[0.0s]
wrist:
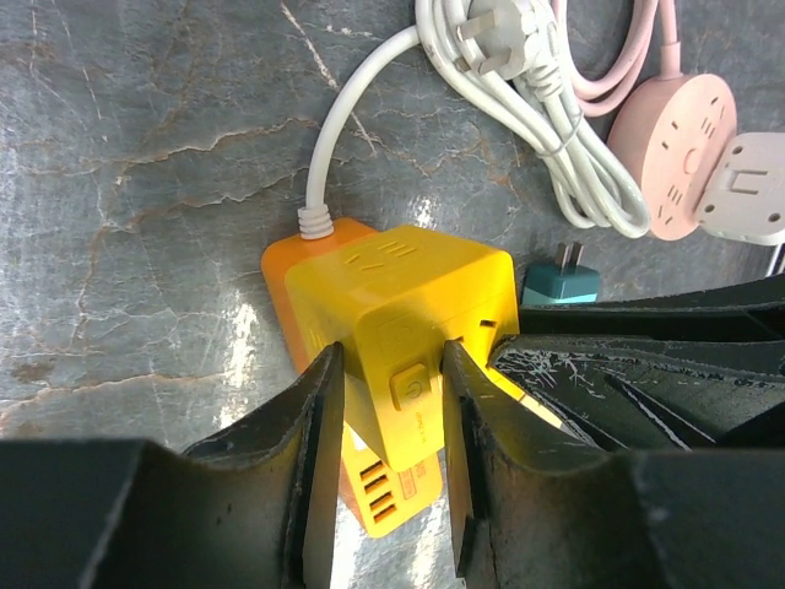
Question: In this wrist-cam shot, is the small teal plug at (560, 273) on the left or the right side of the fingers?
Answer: Right

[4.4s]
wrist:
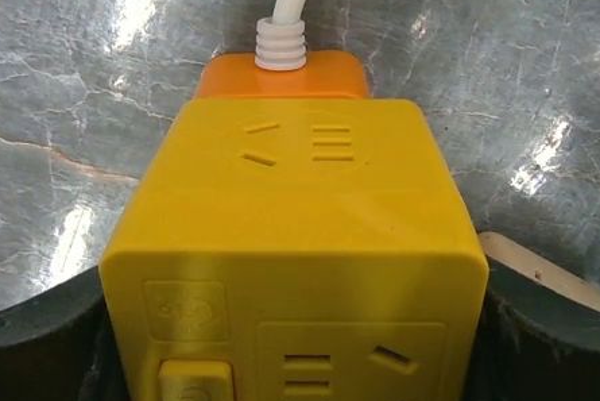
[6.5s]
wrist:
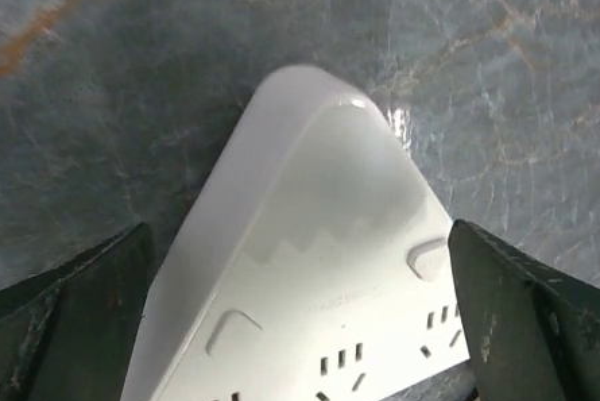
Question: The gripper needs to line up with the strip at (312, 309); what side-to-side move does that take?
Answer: 3 millimetres right

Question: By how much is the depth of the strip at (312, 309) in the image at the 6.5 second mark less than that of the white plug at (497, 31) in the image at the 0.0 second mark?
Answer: 42 millimetres

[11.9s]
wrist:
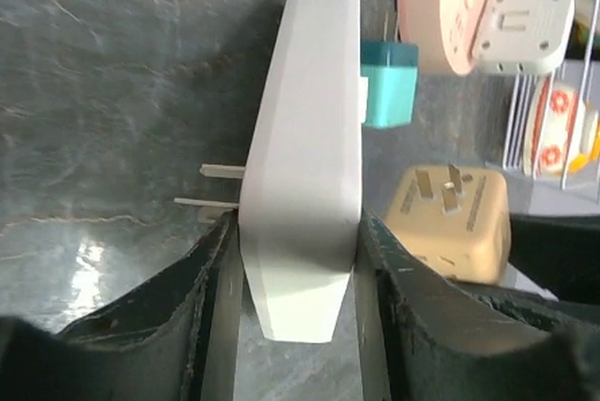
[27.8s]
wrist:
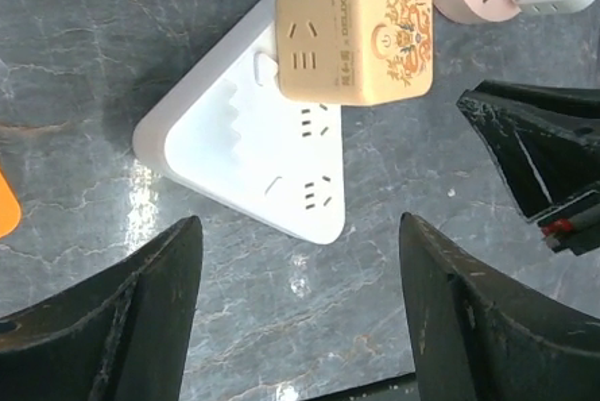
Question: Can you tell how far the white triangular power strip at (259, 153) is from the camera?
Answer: 269 millimetres

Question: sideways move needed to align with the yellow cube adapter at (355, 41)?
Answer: 23 millimetres right

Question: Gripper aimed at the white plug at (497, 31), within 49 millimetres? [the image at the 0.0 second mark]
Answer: No

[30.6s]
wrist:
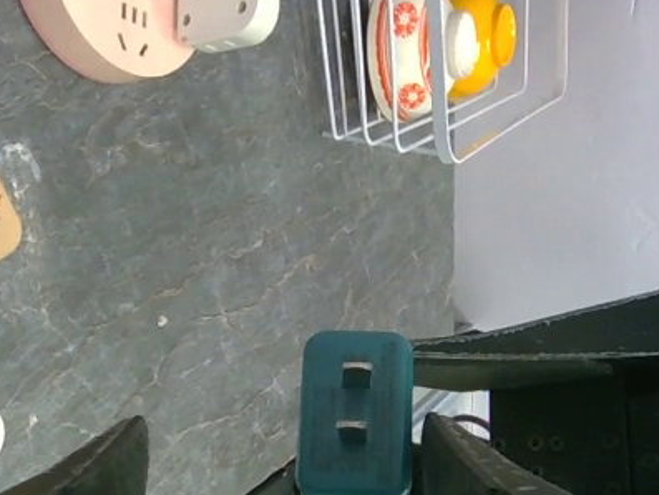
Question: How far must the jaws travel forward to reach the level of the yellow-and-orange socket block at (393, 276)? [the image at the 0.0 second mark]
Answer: 19 millimetres

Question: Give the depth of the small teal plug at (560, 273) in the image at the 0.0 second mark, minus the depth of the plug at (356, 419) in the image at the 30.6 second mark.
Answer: 127 millimetres

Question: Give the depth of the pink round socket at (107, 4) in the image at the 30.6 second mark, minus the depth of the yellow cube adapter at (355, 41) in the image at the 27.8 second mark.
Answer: 71 millimetres

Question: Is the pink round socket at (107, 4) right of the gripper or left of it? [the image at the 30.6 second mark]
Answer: Left

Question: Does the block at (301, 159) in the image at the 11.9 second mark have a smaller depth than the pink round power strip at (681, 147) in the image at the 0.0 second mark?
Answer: Yes

